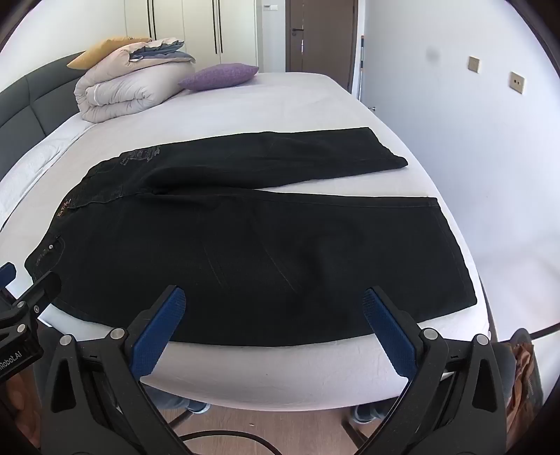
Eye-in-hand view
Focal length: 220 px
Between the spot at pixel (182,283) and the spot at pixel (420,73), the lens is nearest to the spot at pixel (182,283).
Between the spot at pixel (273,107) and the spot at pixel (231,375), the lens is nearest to the spot at pixel (231,375).
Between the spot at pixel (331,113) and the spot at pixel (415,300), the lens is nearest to the spot at pixel (415,300).
